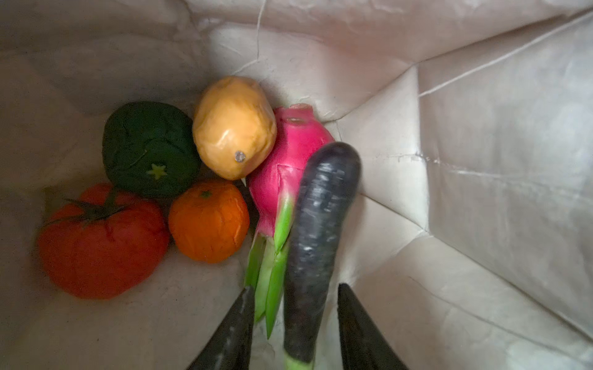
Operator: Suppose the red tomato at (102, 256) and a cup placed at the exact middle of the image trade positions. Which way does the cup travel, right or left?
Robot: left
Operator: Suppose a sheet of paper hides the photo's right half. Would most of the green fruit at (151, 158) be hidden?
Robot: no
